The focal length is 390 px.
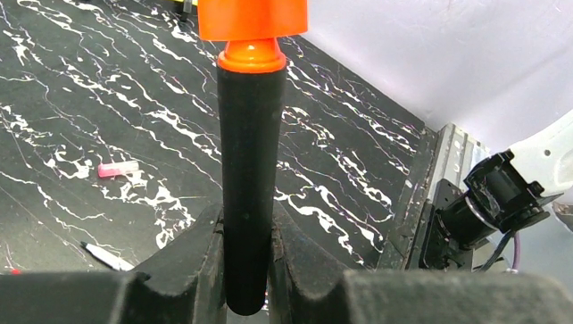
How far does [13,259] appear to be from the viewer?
29.2 centimetres

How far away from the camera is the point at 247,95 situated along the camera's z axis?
85 millimetres

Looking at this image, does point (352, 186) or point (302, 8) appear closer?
point (302, 8)

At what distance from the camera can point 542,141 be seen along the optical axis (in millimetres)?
451

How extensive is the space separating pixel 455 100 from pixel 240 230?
0.748m

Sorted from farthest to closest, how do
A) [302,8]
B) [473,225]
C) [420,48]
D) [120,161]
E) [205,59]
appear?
[420,48], [205,59], [473,225], [120,161], [302,8]

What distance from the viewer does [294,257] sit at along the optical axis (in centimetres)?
8.7

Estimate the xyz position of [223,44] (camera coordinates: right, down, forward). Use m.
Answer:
(-0.104, -0.194, 0.627)

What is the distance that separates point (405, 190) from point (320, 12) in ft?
1.292

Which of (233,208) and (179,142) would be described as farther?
(179,142)

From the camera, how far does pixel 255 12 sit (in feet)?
0.265

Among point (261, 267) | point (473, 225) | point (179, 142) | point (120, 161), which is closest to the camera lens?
point (261, 267)

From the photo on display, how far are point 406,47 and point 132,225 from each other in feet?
1.964

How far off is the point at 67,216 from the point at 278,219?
0.293 meters

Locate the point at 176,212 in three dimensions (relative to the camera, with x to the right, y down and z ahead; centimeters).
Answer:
(-11.3, 5.2, 38.8)

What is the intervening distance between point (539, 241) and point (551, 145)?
0.299 metres

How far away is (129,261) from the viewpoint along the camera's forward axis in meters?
0.335

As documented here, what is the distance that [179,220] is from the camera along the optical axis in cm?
38.6

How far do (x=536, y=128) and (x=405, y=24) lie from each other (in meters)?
0.304

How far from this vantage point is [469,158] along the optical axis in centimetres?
74.3

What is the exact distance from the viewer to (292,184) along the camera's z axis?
49.2 centimetres

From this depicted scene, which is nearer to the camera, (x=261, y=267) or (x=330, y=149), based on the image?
(x=261, y=267)

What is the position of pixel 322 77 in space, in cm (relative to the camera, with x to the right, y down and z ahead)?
(6.3, -15.2, 70.1)
